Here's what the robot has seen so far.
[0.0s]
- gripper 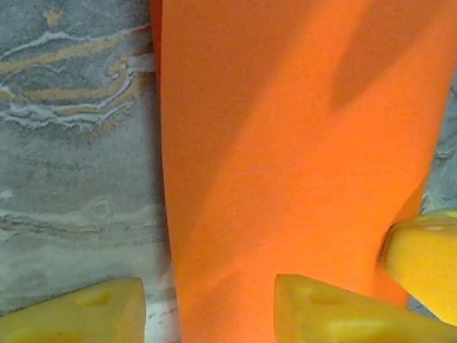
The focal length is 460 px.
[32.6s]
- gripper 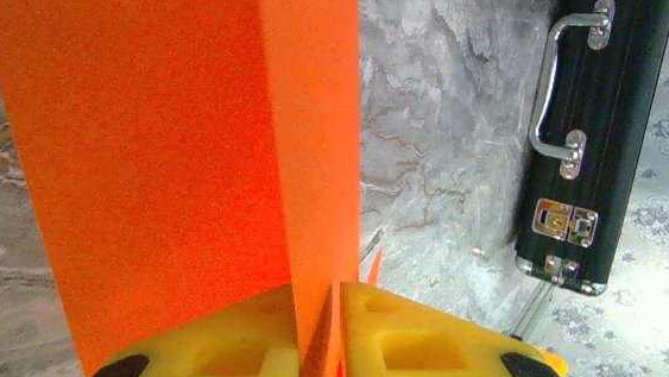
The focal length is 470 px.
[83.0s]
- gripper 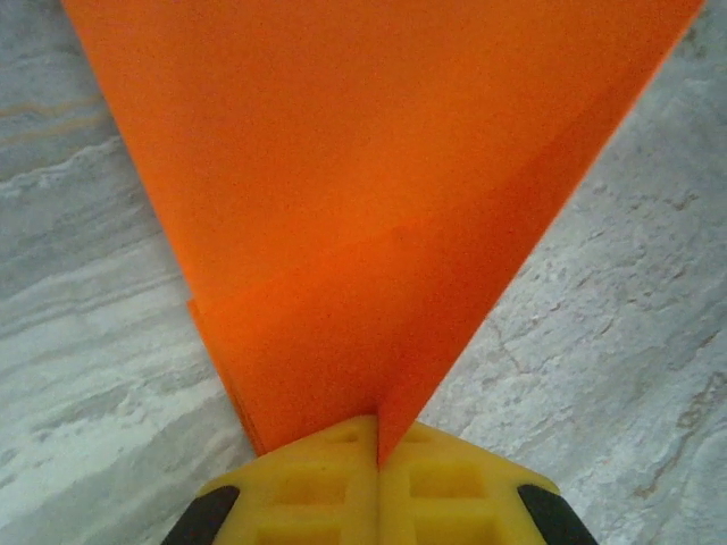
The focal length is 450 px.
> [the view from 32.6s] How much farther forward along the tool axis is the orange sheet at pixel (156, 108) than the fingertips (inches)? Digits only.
0.6
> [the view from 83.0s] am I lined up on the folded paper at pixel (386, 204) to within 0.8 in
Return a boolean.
False
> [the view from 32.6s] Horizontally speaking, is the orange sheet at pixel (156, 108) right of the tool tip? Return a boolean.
False
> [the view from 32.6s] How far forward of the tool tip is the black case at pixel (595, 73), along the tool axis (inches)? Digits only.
9.8
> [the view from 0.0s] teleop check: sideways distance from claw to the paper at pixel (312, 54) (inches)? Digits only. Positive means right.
+0.9
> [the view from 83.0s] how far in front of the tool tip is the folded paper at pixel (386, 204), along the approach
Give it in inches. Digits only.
0.8
